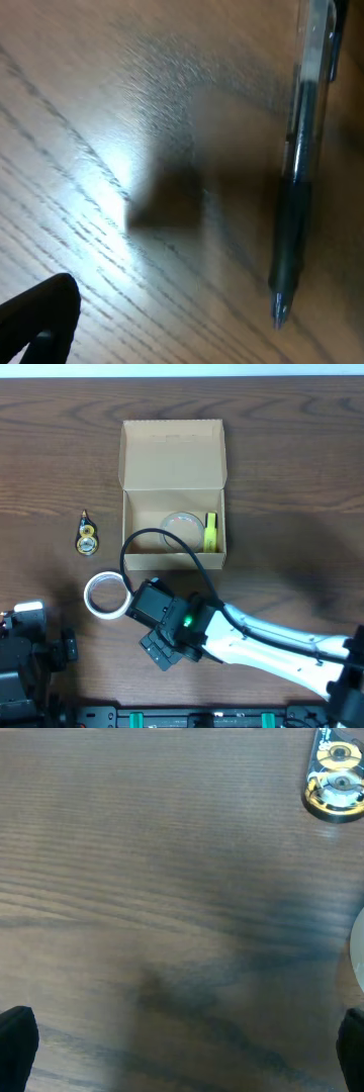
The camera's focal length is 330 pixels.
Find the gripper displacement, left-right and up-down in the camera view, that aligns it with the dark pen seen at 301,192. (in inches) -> 1.0 in right and 0.8 in up should do it.
